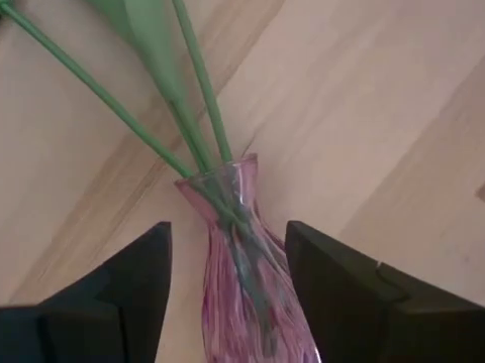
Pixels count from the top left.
Input: Can you confirm the jaws are lined up with the stem near column 202, row 72 to within 1 inch? Return a boolean.
Output: False
Input: Robot self-check: advance 1 inch in gripper direction; still short of the stem near column 202, row 72? Return a boolean.
Output: True
Input: From the wrist cam's point of view, where is the pink vase relative to the gripper's aim, horizontally and vertically in inches?
Output: To aim the arm at the pink vase, jog it 0.6 inches to the right and 2.2 inches down.
Input: How far ahead of the fingertips, along the gripper's axis, is the pink vase in inches?
Output: Ignoring sideways offset, the pink vase is ahead of the fingertips along the approach axis by 0.7 inches.
